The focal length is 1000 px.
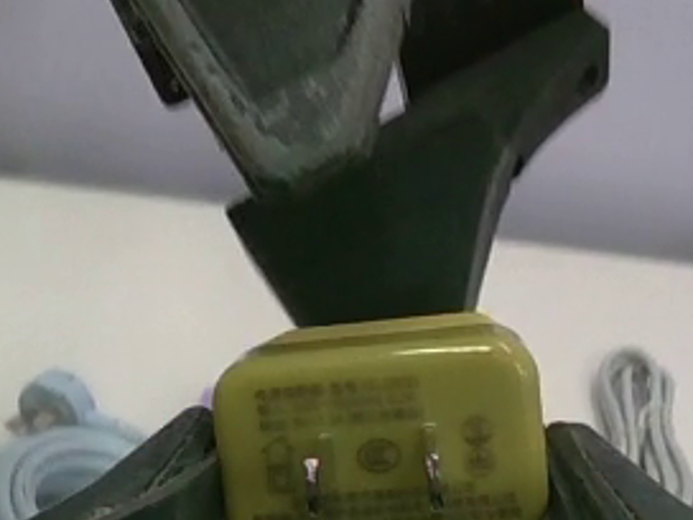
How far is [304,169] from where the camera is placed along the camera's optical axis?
115mm

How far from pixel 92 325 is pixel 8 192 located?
0.453ft

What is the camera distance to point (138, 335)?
0.597 metres

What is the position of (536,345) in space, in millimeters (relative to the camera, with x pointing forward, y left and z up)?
(688, -132, -60)

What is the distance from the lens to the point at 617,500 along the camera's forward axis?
10.3 centimetres

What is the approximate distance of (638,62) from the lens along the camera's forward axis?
774 millimetres

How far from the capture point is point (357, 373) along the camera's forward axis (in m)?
0.114

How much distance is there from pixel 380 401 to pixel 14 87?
0.646 meters

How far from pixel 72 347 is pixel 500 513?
1.613 ft

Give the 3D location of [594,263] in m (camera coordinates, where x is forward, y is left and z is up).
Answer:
(0.800, -0.201, -0.004)

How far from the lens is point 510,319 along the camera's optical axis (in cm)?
70.5

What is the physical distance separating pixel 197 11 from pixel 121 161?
0.644 meters

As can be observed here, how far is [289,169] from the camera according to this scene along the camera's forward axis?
0.115m

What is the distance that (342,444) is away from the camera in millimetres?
116

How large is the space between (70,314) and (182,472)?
50.2cm

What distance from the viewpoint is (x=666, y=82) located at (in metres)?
0.790

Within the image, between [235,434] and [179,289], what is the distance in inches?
20.84

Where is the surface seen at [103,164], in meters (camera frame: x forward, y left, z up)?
(0.752, 0.178, 0.069)
